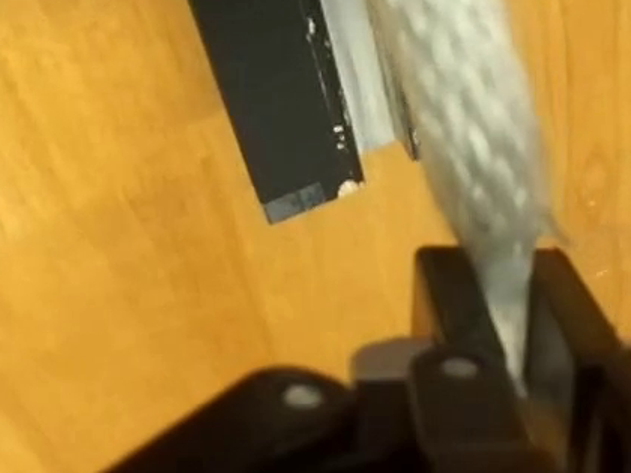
[request] Farther one, the spot at pixel (329, 295) or the spot at pixel (262, 412)?
[reply] the spot at pixel (329, 295)
[request] Farther one, the spot at pixel (538, 452) or the spot at pixel (430, 296)?
[reply] the spot at pixel (430, 296)
[request] Farther one, the spot at pixel (594, 455) or the spot at pixel (615, 156)?
[reply] the spot at pixel (615, 156)
[request] Tell me the distance from the viewpoint to the spot at pixel (412, 176). Answer in cm.
[reply] 36.8 cm
